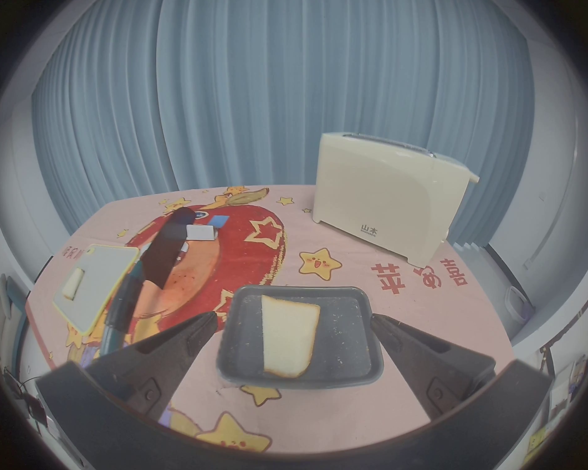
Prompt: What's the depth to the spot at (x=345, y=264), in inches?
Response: The depth is 9.0 inches.

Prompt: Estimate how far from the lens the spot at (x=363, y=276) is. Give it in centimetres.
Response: Depth: 21.1 centimetres.

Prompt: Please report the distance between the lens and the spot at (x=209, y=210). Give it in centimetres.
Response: I'd estimate 35.8 centimetres.

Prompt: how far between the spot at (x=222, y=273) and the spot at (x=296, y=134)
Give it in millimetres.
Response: Looks like 827 millimetres.

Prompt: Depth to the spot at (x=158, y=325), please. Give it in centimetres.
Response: I'd estimate 14.7 centimetres.

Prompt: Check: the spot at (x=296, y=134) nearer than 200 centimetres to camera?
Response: yes

